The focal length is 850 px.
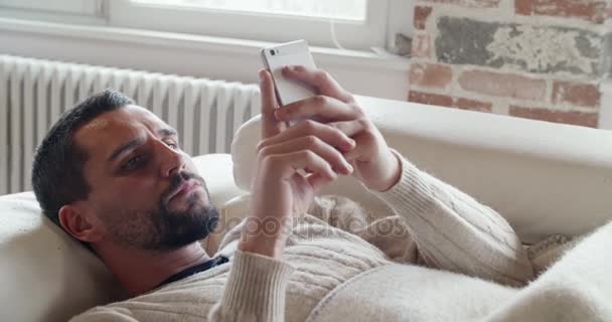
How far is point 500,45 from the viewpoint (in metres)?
2.17

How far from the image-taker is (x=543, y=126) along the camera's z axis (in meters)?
1.53

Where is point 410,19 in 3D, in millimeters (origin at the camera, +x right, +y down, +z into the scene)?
(298, -405, 2436)

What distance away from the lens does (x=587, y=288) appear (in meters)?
1.03

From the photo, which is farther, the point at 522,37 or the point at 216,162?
the point at 522,37

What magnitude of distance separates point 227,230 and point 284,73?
515 mm

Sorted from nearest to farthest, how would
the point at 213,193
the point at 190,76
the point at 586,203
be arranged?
the point at 586,203 < the point at 213,193 < the point at 190,76

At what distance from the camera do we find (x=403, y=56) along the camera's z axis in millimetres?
2406

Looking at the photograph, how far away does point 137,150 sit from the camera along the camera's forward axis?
1417 mm

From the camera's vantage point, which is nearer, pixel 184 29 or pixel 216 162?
pixel 216 162

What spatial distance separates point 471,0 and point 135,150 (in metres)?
1.11

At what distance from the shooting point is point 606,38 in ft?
6.90

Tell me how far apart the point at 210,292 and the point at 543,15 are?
1231 mm

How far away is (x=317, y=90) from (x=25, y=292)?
20.7 inches

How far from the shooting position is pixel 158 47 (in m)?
2.64

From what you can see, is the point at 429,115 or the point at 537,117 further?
the point at 537,117

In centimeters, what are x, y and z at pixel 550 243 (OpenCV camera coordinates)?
(40, 14, 141)

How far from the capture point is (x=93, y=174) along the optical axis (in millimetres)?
1401

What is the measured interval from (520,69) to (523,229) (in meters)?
0.80

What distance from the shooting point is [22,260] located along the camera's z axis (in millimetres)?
1288

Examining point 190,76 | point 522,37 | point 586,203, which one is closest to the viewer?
point 586,203

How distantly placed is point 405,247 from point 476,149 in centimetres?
21

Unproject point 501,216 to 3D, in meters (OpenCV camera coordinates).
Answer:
(0.33, 0.09, 1.45)
